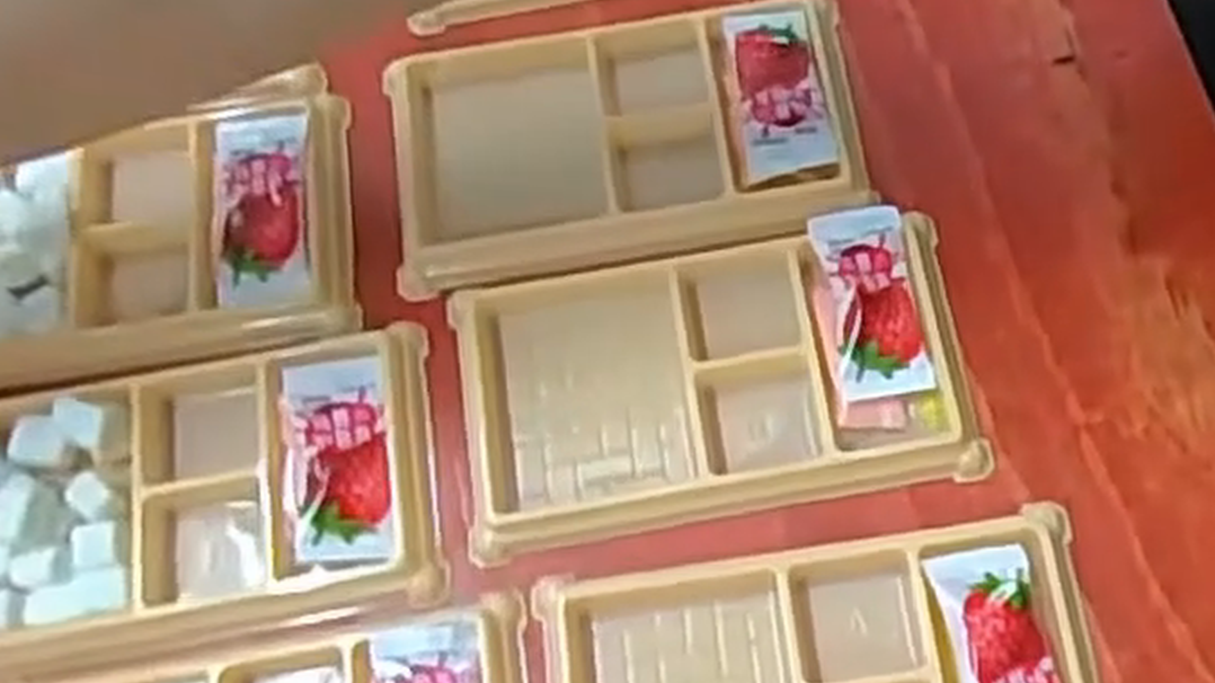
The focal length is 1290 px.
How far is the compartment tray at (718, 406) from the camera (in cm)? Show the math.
Edge pixels: (465, 431), (960, 344)
Physical span ~ 13.7 cm
Span in the image = sqrt((960 - 465)**2 + (431 - 344)**2) = 503 px
Distance = focal length * physical span / span in the image = 1290 * 13.7 / 503 = 35.1 cm
